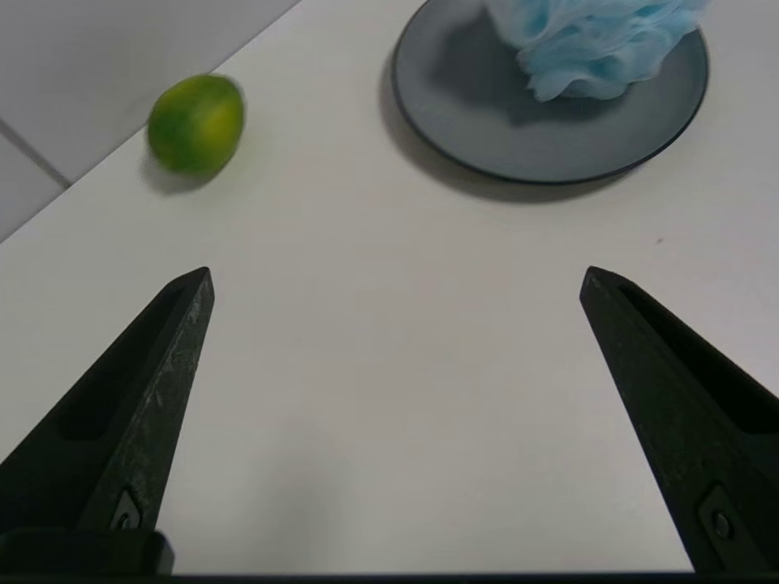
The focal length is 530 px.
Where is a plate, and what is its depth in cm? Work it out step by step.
Position in the image: (484, 122)
Edge pixels: (389, 76), (694, 118)
Size in the image = sqrt((694 - 389)^2 + (118 - 76)^2) = 308 px
Physical size: about 22.0 cm
Distance from the camera = focal length * physical size / size in the image = 530 * 22.0 / 308 = 37.9 cm
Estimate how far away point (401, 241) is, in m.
0.376
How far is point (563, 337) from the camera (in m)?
0.329
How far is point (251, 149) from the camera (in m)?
0.435
